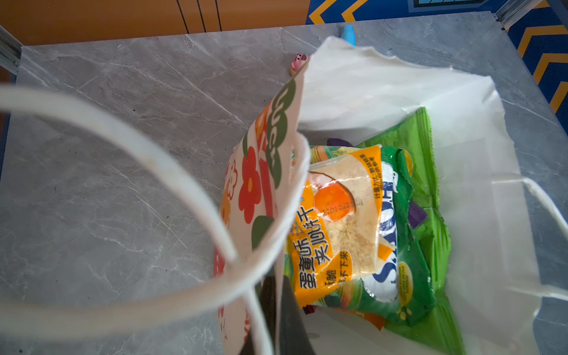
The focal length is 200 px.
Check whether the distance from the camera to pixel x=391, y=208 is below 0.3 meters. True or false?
True
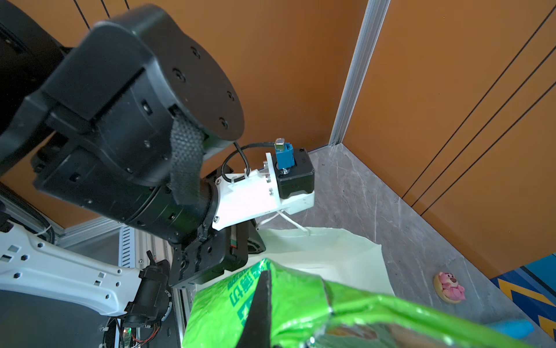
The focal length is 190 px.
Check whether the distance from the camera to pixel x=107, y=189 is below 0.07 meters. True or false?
False
